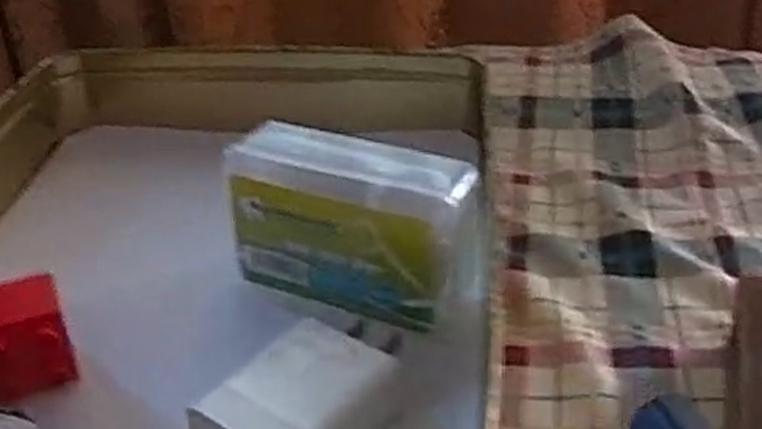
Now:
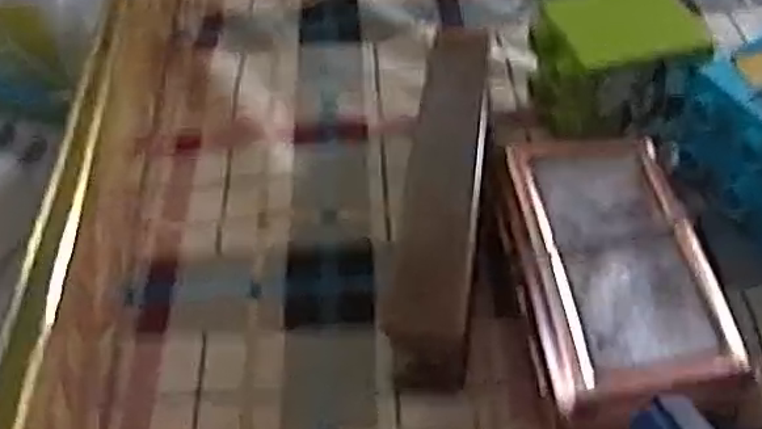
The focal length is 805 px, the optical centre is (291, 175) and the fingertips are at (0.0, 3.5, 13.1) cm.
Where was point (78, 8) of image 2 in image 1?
[457, 226]
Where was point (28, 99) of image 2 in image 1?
[381, 300]
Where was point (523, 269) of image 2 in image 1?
out of view
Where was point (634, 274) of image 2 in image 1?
out of view
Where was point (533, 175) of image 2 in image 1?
out of view
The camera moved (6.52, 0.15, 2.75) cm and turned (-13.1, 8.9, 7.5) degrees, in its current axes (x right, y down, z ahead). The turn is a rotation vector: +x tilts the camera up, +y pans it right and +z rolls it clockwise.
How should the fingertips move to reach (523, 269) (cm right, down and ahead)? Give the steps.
Same point in image 1: out of view, so can't triangulate
Depth by eye ≈ 16.1 cm
Right of the camera ≈ 4.8 cm
Down from the camera ≈ 2.0 cm
Offset = (right, down, depth) - fingertips = (4.8, 2.0, 16.1) - (0.0, 3.5, 13.1) = (4.8, -1.5, 3.0) cm
Is that point where the fingertips would close? no
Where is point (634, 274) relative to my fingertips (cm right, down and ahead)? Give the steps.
Same point in image 1: out of view, so can't triangulate
Depth by eye ≈ 15.4 cm
Right of the camera ≈ 7.0 cm
Down from the camera ≈ 2.1 cm
Offset = (right, down, depth) - fingertips = (7.0, 2.1, 15.4) - (0.0, 3.5, 13.1) = (7.0, -1.4, 2.3) cm
Is that point where the fingertips would close? no
